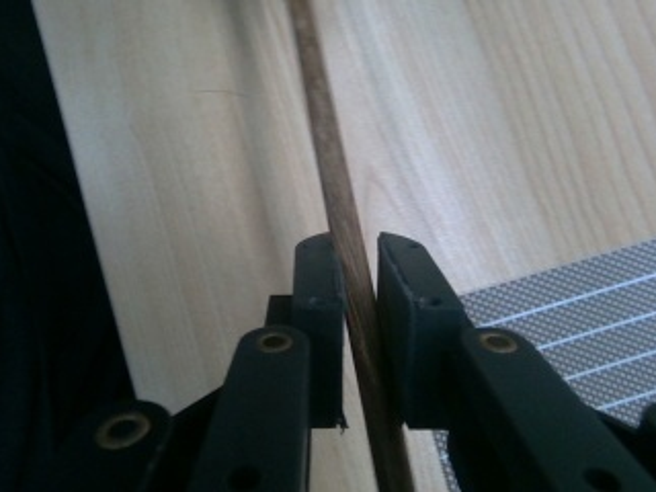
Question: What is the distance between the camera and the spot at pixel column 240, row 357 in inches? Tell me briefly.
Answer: 2.6 inches from the camera.

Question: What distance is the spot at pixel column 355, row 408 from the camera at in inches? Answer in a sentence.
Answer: The camera is 5.9 inches from the spot at pixel column 355, row 408.

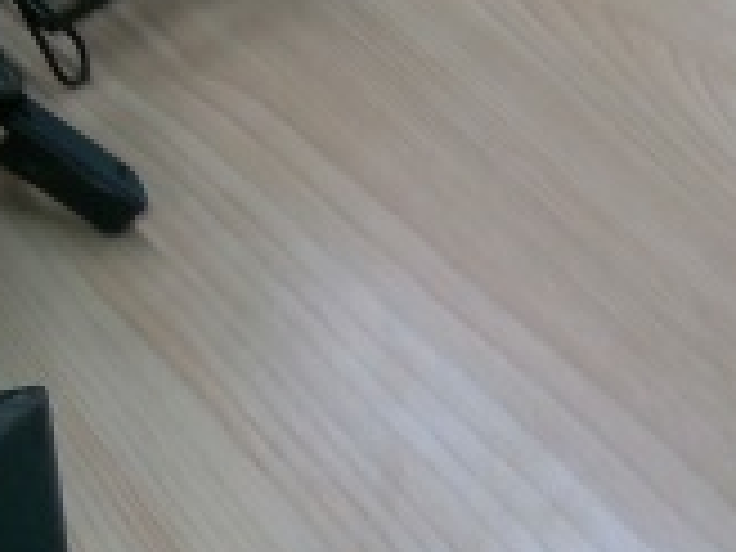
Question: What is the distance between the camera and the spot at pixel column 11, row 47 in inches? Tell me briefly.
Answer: 13.6 inches from the camera.

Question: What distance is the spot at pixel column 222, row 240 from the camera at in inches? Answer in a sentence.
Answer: The camera is 11.0 inches from the spot at pixel column 222, row 240.

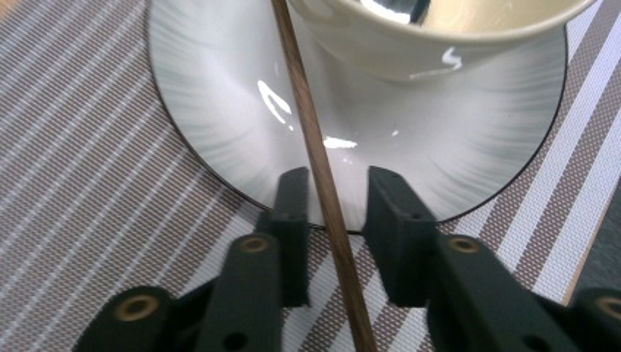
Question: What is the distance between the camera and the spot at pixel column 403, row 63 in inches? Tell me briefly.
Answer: 4.3 inches from the camera.

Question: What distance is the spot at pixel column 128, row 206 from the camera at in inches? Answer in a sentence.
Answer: The camera is 5.7 inches from the spot at pixel column 128, row 206.

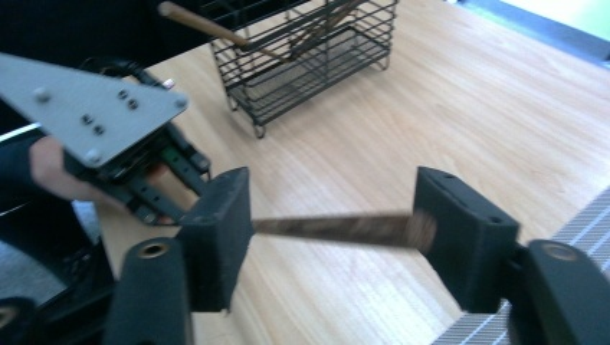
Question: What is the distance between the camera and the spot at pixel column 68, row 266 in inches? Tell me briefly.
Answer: 16.1 inches from the camera.

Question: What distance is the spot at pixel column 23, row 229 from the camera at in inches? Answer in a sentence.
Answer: The camera is 14.5 inches from the spot at pixel column 23, row 229.

